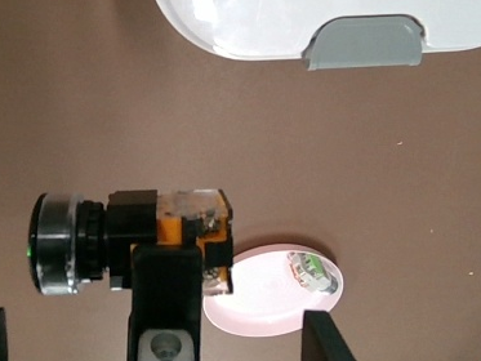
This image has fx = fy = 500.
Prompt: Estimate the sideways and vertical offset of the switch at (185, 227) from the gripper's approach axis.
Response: To center the switch at (185, 227) on the tool axis, the gripper moves 0.4 inches right and 0.9 inches up.

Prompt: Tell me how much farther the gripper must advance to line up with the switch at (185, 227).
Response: Ignoring sideways offset, the switch at (185, 227) is ahead of the fingertips along the gripper's pointing direction by 2.2 inches.

